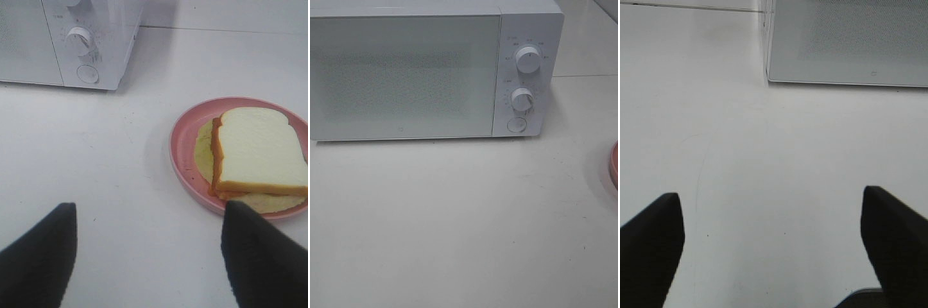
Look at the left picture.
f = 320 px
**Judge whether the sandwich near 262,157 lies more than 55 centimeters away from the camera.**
No.

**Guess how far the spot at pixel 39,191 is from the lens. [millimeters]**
426

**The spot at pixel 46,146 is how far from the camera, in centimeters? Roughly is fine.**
48

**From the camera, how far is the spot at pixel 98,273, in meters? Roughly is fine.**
0.36

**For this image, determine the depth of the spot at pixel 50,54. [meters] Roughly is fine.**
0.50

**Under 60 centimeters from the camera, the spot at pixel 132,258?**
Yes.

